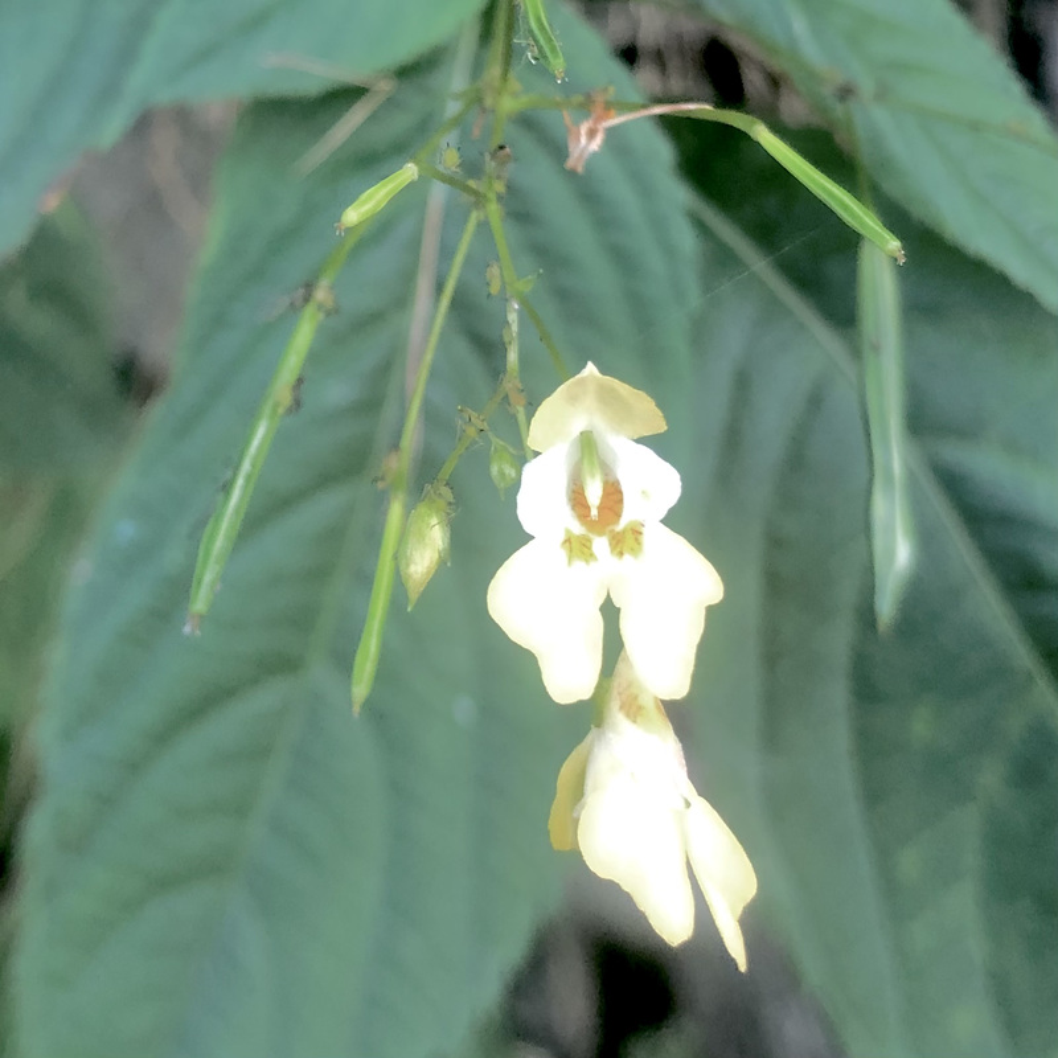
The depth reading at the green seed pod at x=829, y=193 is 7.1 cm.
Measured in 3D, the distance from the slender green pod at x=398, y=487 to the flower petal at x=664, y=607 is 1.6 cm.
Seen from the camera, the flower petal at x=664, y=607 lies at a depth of 7.2 cm.
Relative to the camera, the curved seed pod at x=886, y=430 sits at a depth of 7.4 cm.
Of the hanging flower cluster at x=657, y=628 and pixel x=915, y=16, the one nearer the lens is the hanging flower cluster at x=657, y=628.
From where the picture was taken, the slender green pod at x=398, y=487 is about 7.1 cm away.
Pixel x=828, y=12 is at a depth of 9.8 cm.
